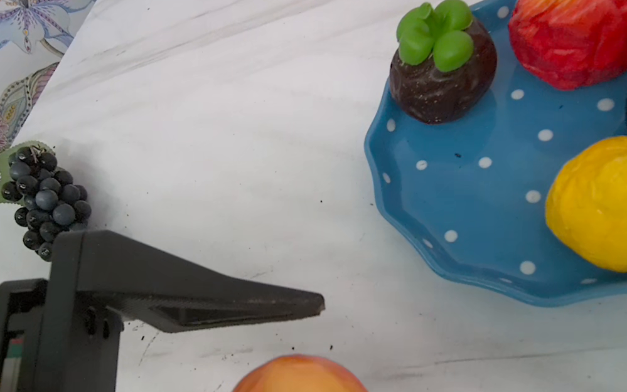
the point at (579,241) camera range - 20.8 cm
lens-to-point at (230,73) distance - 41.9 cm
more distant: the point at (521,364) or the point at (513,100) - the point at (513,100)
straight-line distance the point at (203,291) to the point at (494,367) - 18.2 cm
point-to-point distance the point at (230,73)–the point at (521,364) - 33.5 cm
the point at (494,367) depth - 23.2 cm
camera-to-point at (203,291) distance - 12.2 cm
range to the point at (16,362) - 10.0 cm
